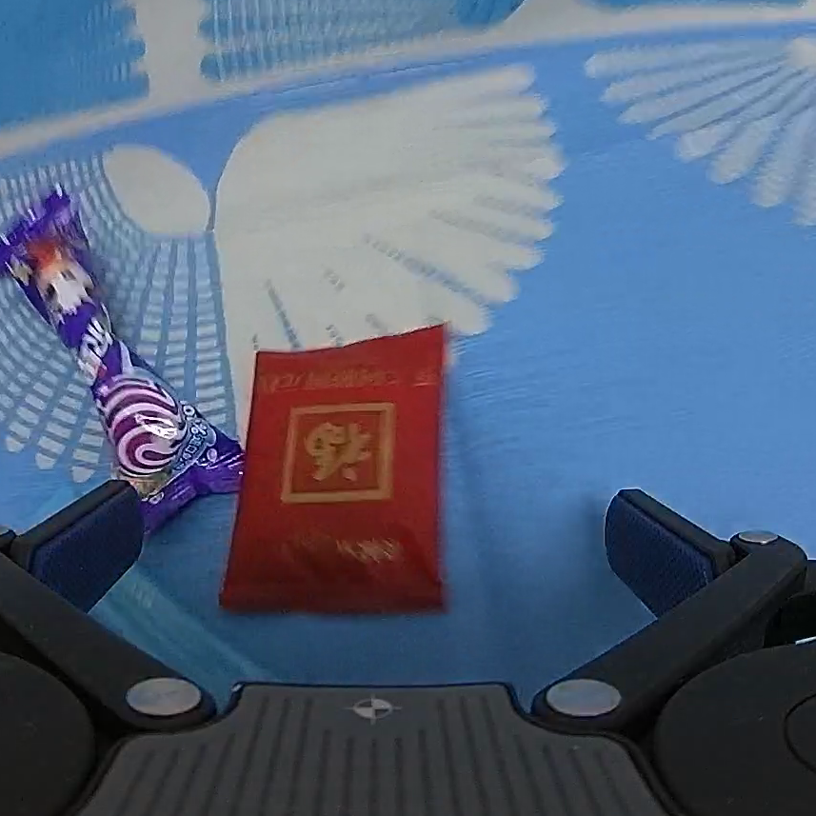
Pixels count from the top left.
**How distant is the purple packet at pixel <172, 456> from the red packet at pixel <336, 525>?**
roughly 1.9 inches

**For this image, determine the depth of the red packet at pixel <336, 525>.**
roughly 6.6 inches

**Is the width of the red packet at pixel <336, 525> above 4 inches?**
no

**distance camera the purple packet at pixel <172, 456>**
roughly 7.1 inches

